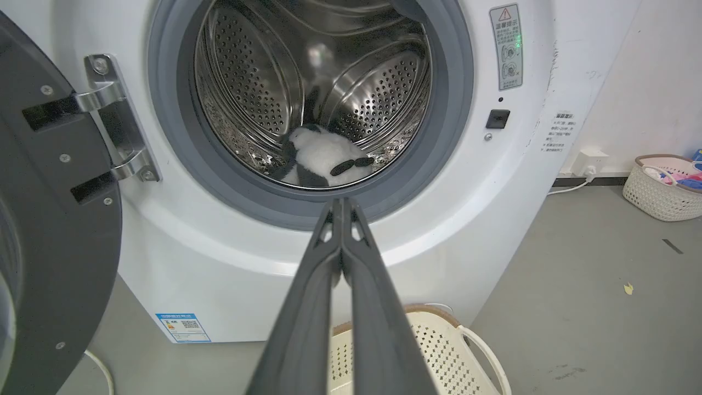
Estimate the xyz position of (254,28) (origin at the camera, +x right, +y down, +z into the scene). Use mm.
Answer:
(-192, -349, 567)

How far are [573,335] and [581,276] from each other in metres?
0.204

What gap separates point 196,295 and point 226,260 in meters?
0.107

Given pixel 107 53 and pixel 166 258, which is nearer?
pixel 107 53

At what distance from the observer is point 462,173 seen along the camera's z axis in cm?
34.4

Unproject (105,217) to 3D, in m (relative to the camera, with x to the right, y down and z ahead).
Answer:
(-0.247, 0.027, 0.270)

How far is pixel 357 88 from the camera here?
2.190 feet

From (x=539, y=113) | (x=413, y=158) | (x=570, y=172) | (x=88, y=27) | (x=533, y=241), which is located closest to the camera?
(x=88, y=27)

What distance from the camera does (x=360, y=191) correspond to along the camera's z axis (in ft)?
1.382

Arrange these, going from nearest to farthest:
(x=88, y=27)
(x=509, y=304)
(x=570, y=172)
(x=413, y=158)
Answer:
(x=88, y=27), (x=413, y=158), (x=509, y=304), (x=570, y=172)

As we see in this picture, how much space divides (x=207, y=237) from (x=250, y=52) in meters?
0.434

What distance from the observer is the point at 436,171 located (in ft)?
1.115

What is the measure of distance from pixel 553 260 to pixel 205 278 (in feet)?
2.879

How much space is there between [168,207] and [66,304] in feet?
0.460

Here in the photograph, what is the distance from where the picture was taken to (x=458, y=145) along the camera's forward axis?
32.4cm

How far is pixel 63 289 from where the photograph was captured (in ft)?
0.824

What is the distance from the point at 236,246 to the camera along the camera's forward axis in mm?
397

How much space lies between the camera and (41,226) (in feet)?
0.732

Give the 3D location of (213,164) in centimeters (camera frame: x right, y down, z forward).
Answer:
(-16.5, -3.4, 33.6)

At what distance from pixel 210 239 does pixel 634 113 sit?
1351 mm

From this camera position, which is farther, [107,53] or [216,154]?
[216,154]

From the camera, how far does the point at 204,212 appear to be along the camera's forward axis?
0.360 m

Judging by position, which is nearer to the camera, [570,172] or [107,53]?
[107,53]
